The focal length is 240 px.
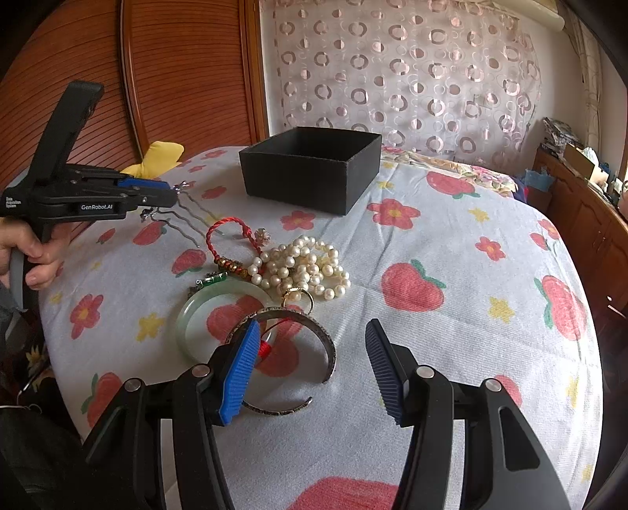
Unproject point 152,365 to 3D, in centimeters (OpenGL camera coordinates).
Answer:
(-10.7, -6.7, -12.5)

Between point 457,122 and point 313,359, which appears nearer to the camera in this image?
point 313,359

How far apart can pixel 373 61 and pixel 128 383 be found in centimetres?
218.4

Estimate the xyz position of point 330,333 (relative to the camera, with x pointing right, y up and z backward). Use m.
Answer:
(0.010, -0.042, -0.143)

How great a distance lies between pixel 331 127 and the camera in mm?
1929

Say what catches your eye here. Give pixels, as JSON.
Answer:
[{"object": "cuff bangle", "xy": [293, 353]}]

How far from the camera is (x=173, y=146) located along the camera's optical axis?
1.932ft

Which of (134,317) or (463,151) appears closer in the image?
(134,317)

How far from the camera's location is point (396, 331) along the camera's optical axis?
0.14 metres

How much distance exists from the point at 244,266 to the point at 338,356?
10.2cm

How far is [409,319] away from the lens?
0.15 m

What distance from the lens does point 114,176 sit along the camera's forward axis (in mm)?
173

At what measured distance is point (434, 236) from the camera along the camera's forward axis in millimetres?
207

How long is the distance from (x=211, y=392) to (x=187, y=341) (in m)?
0.09

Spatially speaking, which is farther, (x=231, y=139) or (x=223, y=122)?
(x=231, y=139)

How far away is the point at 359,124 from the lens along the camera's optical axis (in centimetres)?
181.8

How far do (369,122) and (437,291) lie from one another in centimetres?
206.3

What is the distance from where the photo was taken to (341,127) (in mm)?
1897
